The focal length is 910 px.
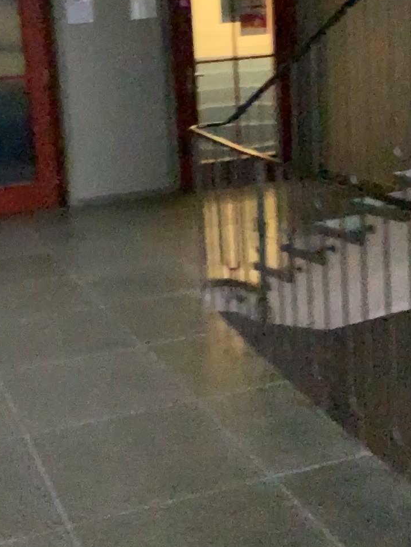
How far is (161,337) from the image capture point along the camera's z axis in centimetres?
437

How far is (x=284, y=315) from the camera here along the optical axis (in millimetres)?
4369

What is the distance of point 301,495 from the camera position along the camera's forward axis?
9.66 feet

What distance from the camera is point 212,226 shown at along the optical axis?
456 cm

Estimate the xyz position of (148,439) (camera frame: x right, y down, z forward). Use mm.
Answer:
(-208, 597, 3348)

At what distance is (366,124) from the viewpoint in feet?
13.0

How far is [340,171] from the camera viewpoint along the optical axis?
4238 millimetres

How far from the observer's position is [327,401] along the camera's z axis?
11.8ft

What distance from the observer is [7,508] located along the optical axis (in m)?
2.93

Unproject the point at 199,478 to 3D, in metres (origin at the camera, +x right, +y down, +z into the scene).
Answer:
(-0.02, 0.67, 3.07)

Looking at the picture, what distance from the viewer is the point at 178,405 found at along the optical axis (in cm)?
362
